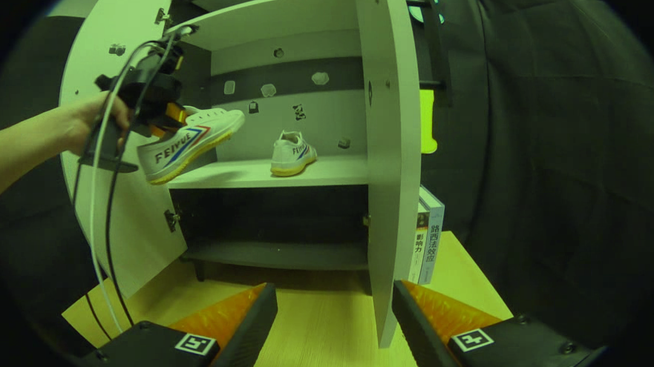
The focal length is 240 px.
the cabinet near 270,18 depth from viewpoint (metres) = 0.452
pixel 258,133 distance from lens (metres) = 0.697
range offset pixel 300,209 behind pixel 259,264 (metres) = 0.275
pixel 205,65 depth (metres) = 0.604
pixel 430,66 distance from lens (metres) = 0.764
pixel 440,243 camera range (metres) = 0.704
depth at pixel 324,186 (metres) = 0.729
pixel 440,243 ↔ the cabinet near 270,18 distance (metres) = 0.916
